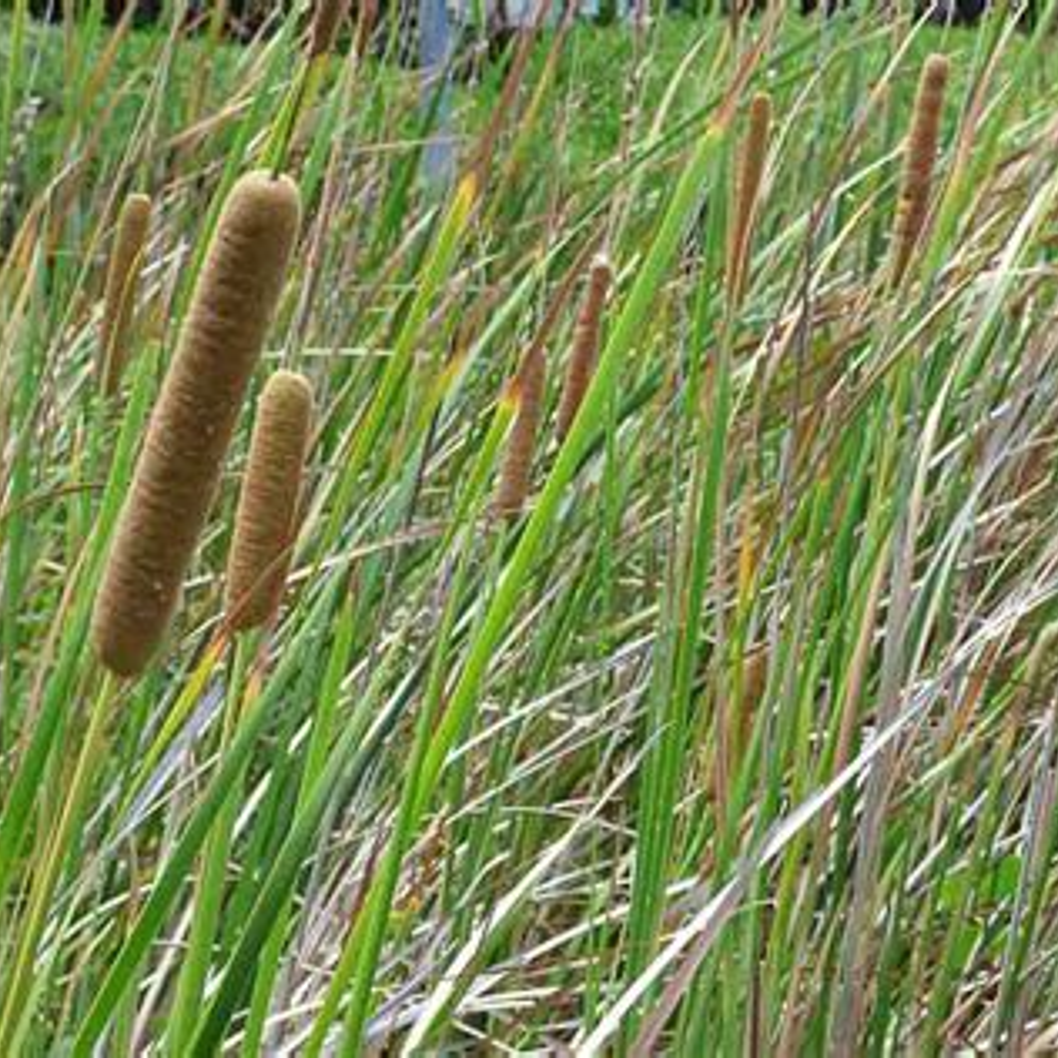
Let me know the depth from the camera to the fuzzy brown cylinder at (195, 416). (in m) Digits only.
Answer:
1.4
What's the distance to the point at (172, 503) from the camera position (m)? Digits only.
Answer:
1.5
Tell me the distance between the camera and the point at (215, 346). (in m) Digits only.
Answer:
1.4
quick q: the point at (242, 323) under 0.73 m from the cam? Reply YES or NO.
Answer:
NO
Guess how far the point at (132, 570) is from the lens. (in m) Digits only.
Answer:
1.5
